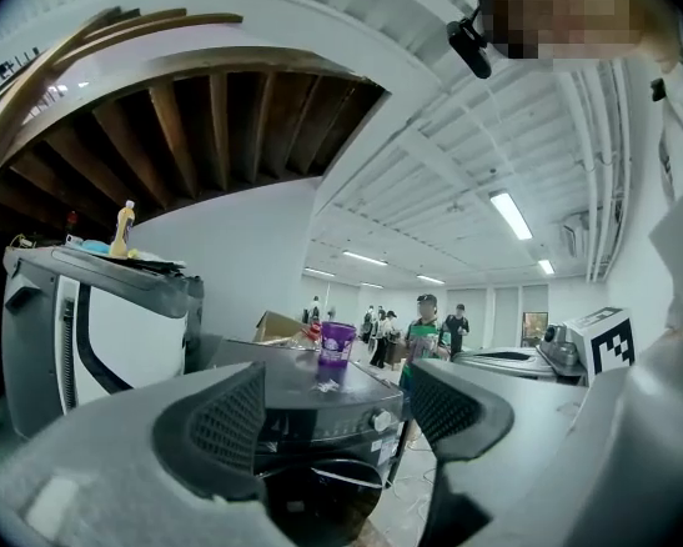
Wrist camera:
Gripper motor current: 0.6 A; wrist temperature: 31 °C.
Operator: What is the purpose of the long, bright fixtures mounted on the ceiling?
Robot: Lighting the room
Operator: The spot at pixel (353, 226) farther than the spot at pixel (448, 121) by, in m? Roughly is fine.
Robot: The spot at pixel (353, 226) is farther from the camera than the spot at pixel (448, 121) by 2.2 m.
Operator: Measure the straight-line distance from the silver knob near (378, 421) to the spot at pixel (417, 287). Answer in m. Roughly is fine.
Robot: The Euclidean distance from the silver knob near (378, 421) to the spot at pixel (417, 287) measures 5.1 m.
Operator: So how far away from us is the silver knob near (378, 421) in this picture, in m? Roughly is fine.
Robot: The range from the camera to the silver knob near (378, 421) is 0.5 m.
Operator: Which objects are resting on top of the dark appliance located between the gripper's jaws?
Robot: A bucket-like container and a cardboard box
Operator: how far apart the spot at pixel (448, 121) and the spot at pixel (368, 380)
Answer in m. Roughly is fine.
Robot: In the real scene, the spot at pixel (448, 121) and the spot at pixel (368, 380) are separated by 1.9 m, point to point.
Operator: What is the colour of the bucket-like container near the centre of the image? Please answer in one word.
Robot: Purple
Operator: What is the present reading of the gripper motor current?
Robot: The gripper motor current is 0.6 A.
